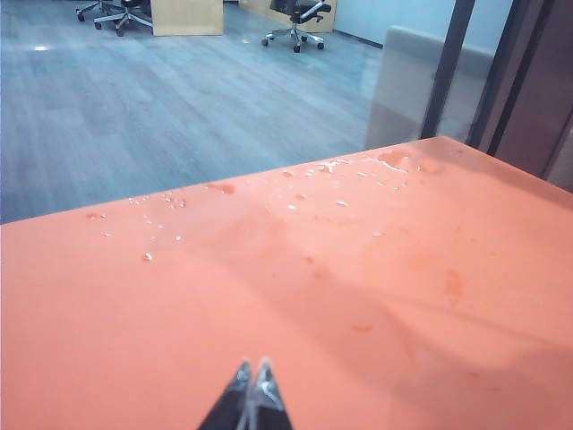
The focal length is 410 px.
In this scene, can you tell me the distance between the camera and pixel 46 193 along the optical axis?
1.756 m

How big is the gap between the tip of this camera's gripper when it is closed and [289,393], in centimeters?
20.6

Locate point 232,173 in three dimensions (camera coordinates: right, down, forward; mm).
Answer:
(-311, -214, 2040)

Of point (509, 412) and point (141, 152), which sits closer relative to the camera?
point (509, 412)

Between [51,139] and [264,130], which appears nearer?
[51,139]

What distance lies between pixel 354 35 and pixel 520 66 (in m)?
4.789

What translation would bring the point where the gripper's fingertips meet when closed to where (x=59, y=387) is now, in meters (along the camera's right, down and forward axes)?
(-0.147, 0.077, 0.177)

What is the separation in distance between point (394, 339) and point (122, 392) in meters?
0.206

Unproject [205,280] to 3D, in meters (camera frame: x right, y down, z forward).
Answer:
(-0.080, 0.059, 0.369)

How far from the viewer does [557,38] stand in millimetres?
754

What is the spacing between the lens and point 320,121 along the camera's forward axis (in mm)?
2767

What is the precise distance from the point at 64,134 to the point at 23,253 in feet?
7.181

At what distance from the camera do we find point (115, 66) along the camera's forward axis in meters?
3.372

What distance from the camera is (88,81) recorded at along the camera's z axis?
303.0 centimetres

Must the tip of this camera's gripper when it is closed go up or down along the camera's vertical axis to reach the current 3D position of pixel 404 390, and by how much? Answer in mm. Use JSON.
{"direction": "down", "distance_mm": 87}

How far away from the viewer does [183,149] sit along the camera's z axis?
7.297 ft

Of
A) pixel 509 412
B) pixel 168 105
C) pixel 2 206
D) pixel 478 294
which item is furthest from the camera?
pixel 168 105

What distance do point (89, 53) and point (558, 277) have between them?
4.119 metres

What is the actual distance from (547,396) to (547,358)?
0.127ft

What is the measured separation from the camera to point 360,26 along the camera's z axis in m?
4.812

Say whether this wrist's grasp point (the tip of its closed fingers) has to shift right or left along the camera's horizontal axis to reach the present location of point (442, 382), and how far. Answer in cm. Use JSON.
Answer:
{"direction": "right", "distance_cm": 11.9}

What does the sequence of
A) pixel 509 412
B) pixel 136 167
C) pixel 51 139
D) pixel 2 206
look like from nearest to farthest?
pixel 509 412, pixel 2 206, pixel 136 167, pixel 51 139

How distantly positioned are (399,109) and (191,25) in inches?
144.00

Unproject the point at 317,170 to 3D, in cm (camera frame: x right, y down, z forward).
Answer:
(3.3, -6.5, 57.8)

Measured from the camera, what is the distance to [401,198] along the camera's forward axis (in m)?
0.530

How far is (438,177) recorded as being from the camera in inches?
23.27

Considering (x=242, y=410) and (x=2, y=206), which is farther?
(x=2, y=206)
